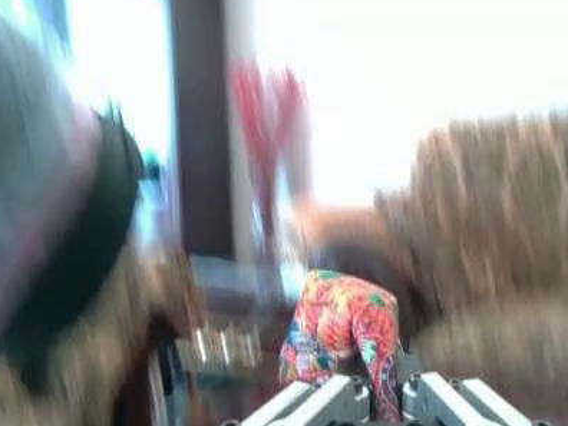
distance from camera to the surface at (441, 92)? [metres] Roughly is fine.
1.9 m.
Could you work out the distance between the surface at (441, 92) and the surface at (191, 5)? [metres] Roughly is fine.
1.2 m.
Which object has the greater depth, the surface at (165, 294) or the surface at (191, 5)?
The surface at (191, 5).
From this vantage point, how far off is the surface at (81, 422)? [metres] Roughly is fine.
1.0 m.
Of the surface at (217, 234) and the surface at (542, 161), which lies nearer to the camera?
The surface at (542, 161).
